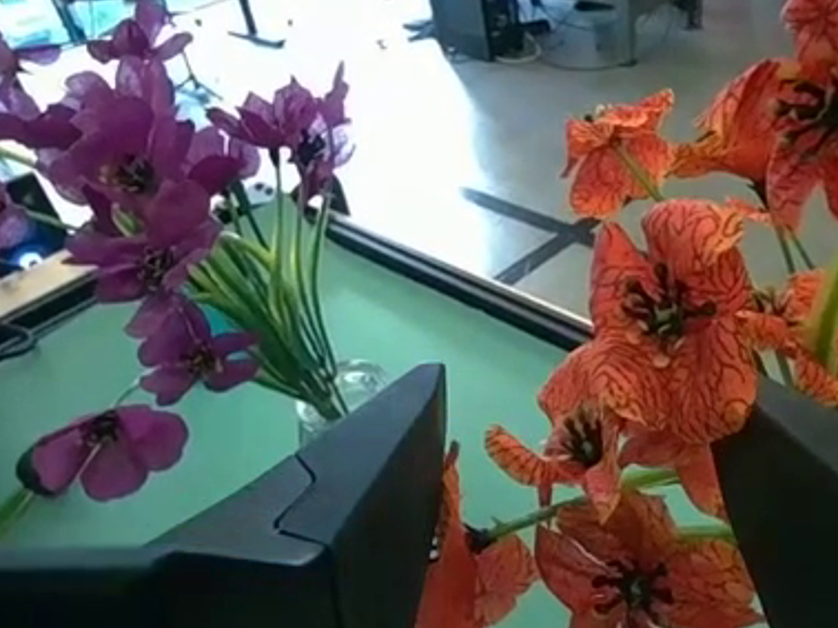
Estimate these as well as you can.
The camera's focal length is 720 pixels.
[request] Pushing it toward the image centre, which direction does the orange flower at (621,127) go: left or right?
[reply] Left.
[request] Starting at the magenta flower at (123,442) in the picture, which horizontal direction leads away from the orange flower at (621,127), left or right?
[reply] Left.
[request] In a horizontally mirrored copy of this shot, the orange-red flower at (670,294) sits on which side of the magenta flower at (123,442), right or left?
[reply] Left.
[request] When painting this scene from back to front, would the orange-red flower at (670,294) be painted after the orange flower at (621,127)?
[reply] Yes.
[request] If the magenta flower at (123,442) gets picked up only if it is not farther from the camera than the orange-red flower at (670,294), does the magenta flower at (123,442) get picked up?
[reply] No.
